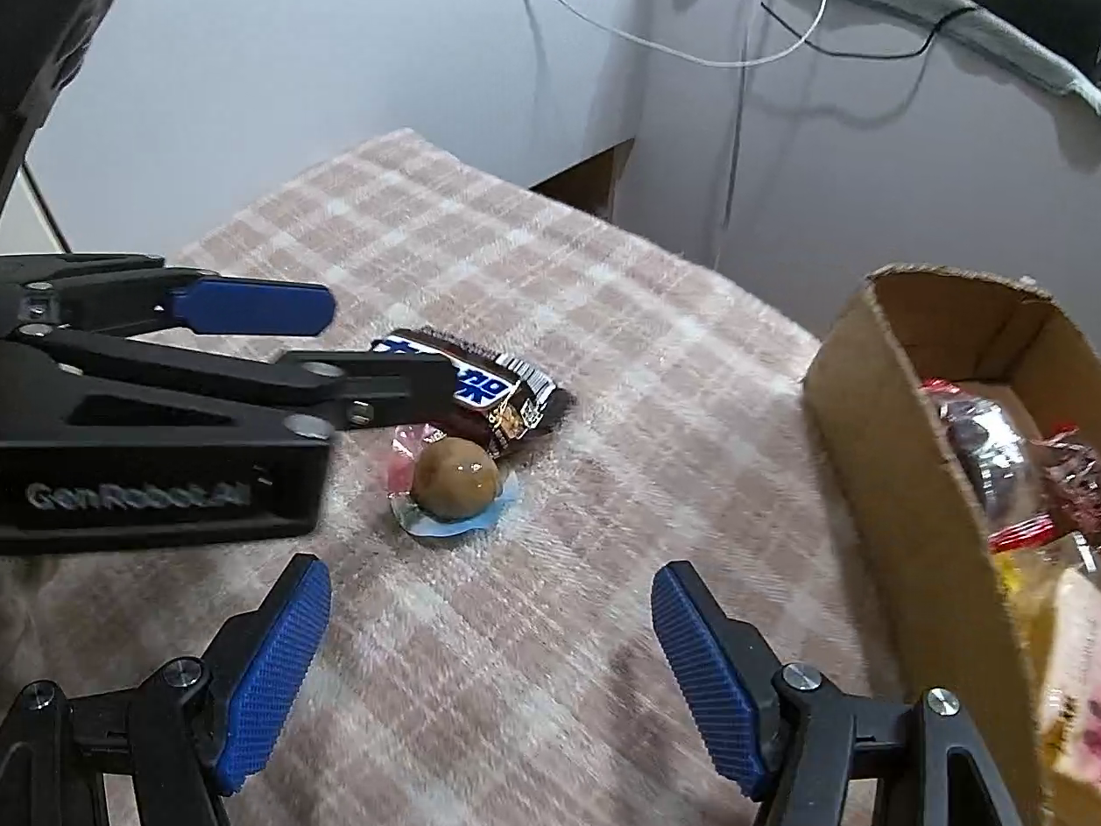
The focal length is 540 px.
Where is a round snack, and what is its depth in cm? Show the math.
Position in the image: (456, 478)
Endpoints: (414, 472), (498, 488)
Span in the image = √((498 - 414)² + (488 - 472)²) = 86 px
Actual span ≈ 2.6 cm
Distance = focal length · actual span / span in the image = 540 · 2.6 / 86 = 16.3 cm
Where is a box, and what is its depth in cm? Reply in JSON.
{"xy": [913, 324], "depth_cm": 16.6}
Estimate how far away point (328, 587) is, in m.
0.116
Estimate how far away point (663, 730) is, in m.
0.127
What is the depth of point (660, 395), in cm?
19.4
